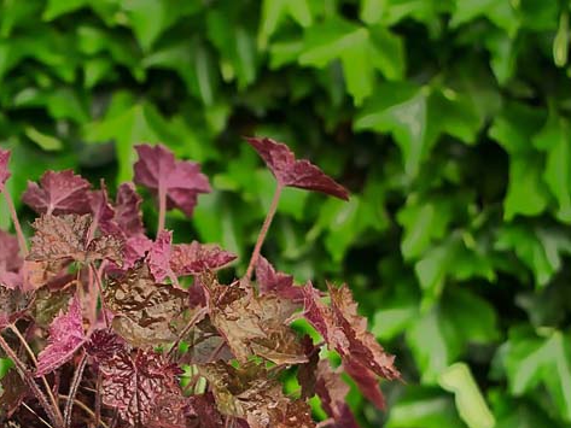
I want to know how far the plant foliage clump is from the camera.
Options: 0.76m | 1.25m
Answer:
0.76m
how far away is the plant foliage clump @ (127,335) from the point at (327,80)
Options: 0.59m | 2.40m | 0.30m | 1.19m
Answer:
0.59m
Can you tell how far the green-tinged leaf @ (354,53) is from the camera?
Options: 1.24m | 1.88m | 0.55m | 0.82m
Answer:
1.24m
Are the camera and the reddish-brown leaf @ (339,415) separated by more than 2m?
Options: No | Yes
Answer:
No
Tell me the distance from the camera to the point at (327,80).
Options: 1.30m | 5.83m | 2.75m
Answer:
1.30m
Depth check: is the point at (292,254) in front of the plant stem @ (29,380) from the camera's point of view?
Options: No | Yes
Answer:
No
Need to know the nearer one: the point at (47,100) or the reddish stem @ (263,232).
Options: the reddish stem @ (263,232) | the point at (47,100)
Answer:
the reddish stem @ (263,232)
